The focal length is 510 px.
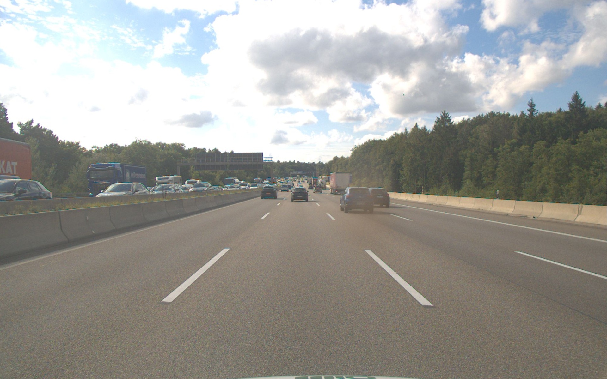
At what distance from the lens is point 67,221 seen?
1376 cm

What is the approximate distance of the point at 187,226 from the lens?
63.7ft

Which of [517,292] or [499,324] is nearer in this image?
[499,324]

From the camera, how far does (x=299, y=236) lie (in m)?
16.1

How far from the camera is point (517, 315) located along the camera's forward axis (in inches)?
246

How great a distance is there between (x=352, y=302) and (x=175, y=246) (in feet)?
23.8

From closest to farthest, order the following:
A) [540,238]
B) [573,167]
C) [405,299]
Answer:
1. [405,299]
2. [540,238]
3. [573,167]

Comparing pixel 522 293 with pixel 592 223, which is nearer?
pixel 522 293

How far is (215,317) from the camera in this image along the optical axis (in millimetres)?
6058

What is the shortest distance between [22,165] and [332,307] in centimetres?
2924

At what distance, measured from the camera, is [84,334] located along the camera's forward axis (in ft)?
17.5

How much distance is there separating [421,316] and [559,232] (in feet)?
45.5

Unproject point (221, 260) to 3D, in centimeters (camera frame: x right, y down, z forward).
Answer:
(-185, 149, 1083)

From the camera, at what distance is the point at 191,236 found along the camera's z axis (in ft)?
50.9

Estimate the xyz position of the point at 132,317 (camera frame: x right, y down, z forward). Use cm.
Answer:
(-206, 147, 599)

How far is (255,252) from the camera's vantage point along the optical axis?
12.2m

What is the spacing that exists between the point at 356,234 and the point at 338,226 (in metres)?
3.30

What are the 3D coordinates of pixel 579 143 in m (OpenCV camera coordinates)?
(42.04, -6.30, 79.25)

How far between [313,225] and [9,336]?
1574cm

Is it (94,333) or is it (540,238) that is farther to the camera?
(540,238)

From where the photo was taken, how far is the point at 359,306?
6.67 m

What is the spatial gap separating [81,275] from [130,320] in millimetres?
3376

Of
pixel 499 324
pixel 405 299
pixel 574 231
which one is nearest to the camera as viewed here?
pixel 499 324
